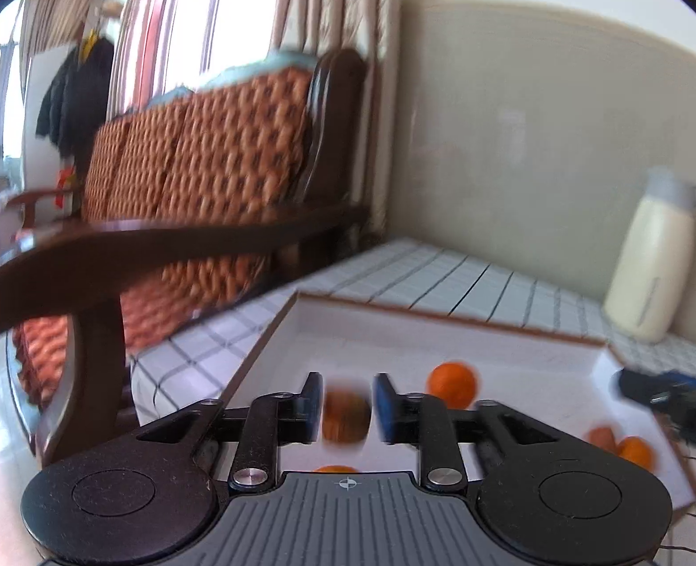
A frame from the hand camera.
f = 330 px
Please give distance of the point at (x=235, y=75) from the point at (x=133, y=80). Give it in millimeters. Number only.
1115
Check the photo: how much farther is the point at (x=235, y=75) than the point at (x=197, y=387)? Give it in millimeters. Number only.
467
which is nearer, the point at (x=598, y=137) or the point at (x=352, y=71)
point at (x=598, y=137)
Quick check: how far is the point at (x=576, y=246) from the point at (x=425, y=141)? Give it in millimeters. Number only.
368
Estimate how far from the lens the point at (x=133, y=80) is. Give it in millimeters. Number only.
1220
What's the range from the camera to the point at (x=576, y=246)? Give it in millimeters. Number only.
514
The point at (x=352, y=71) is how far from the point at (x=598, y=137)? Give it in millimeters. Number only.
491
